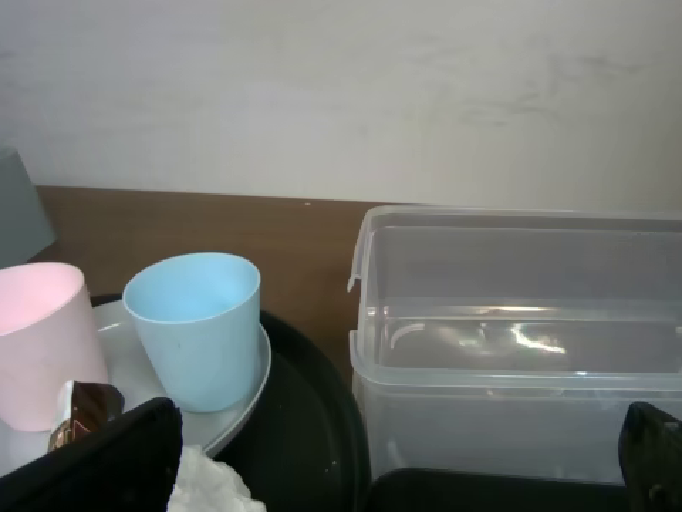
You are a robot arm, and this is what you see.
Question: If a push sent the pink cup seen at (19, 342) sliding toward the blue cup seen at (203, 327), which direction would it head from the camera's viewpoint, left or right?
Answer: right

Question: Suppose someone exchanges the positions of the blue cup seen at (203, 327) and the pink cup seen at (19, 342); where would the blue cup seen at (203, 327) sit relative to the pink cup seen at (19, 342) in the photo, left or right?
Answer: left

